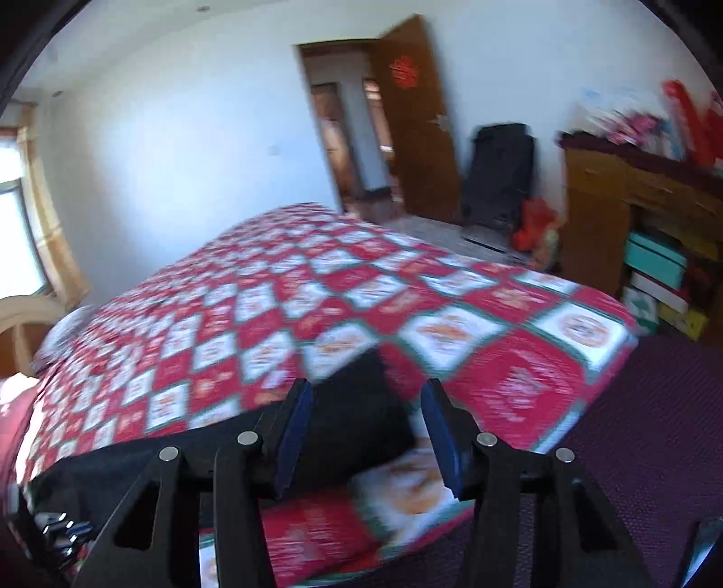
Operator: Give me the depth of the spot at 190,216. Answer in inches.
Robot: 77.5 inches.
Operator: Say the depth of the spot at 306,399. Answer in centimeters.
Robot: 10.6 centimeters.
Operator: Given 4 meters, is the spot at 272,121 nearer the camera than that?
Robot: Yep.
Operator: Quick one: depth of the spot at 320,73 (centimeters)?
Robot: 298.7 centimeters.
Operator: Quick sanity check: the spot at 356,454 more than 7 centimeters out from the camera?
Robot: Yep.
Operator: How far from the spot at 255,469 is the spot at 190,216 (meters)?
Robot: 2.560 meters.
